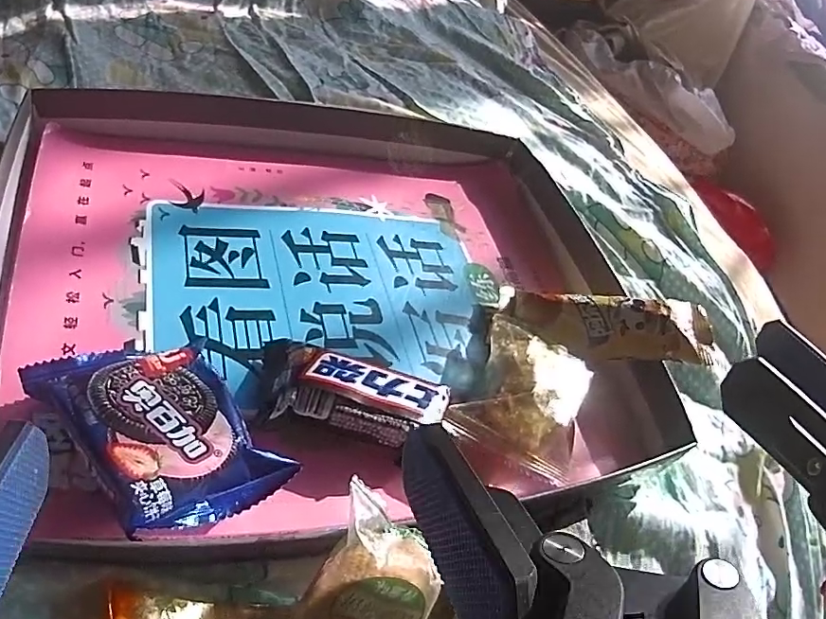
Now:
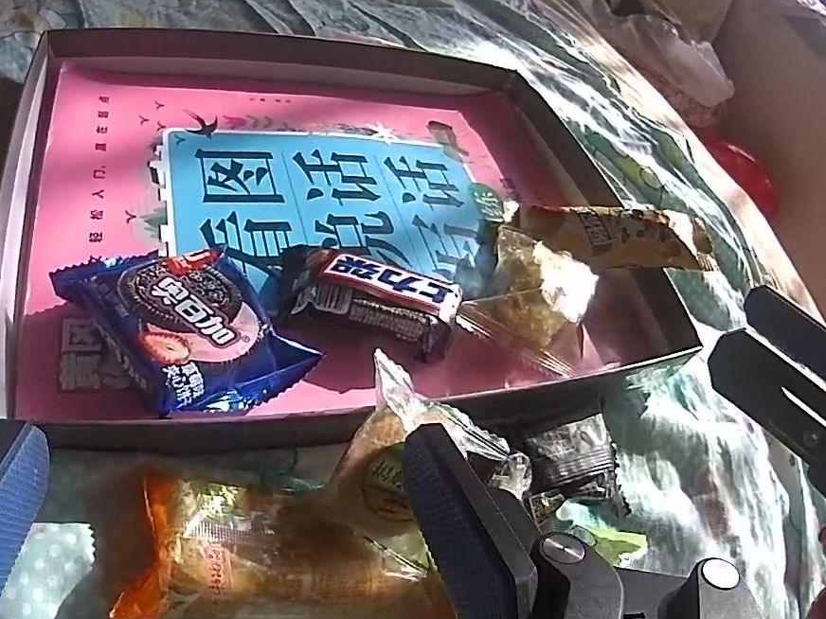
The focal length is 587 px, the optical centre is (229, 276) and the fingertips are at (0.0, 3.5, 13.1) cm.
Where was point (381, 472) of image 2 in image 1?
[351, 603]
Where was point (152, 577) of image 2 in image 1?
out of view
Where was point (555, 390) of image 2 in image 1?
[540, 501]
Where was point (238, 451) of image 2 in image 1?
[206, 564]
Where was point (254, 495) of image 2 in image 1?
[220, 611]
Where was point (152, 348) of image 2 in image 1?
[121, 461]
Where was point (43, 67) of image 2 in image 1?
[25, 129]
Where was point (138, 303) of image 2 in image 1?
[108, 409]
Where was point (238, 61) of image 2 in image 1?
[229, 126]
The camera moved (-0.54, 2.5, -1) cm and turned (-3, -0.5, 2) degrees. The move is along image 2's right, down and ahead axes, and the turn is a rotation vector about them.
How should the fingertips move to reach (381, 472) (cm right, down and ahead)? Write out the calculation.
In image 1: (351, 603)
Lens distortion: too large to triangulate
Depth: about 14.9 cm
Right of the camera: about 4.1 cm
Down from the camera: about 5.3 cm
Offset = (right, down, depth) - fingertips = (4.1, 5.3, 14.9) - (0.0, 3.5, 13.1) = (4.1, 1.8, 1.8) cm
Between the fingers? no
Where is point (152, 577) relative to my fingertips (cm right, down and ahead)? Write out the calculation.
In image 1: out of view, so can't triangulate
Depth: about 14.2 cm
Right of the camera: about -2.1 cm
Down from the camera: about 8.1 cm
Offset = (right, down, depth) - fingertips = (-2.1, 8.1, 14.2) - (0.0, 3.5, 13.1) = (-2.1, 4.6, 1.1) cm
Between the fingers? no
